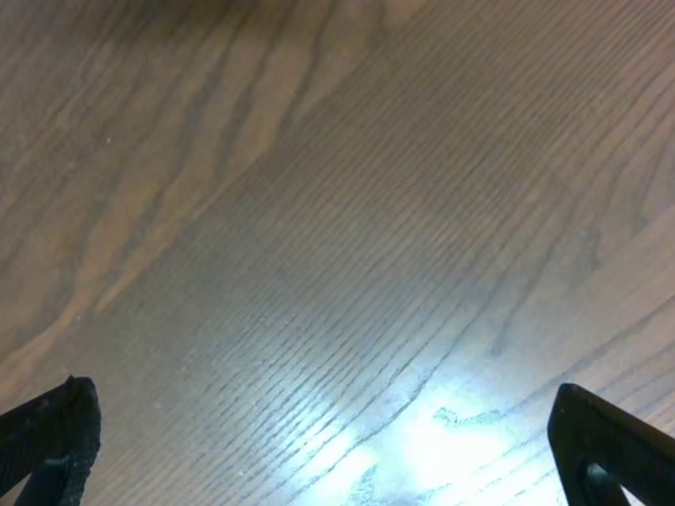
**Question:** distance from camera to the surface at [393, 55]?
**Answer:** 24.2cm

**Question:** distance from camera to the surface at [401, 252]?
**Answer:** 26.0cm

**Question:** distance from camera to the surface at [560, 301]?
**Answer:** 27.3cm

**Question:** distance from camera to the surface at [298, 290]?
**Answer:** 25.8cm

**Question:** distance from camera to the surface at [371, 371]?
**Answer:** 27.0cm

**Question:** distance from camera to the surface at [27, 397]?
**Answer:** 25.6cm

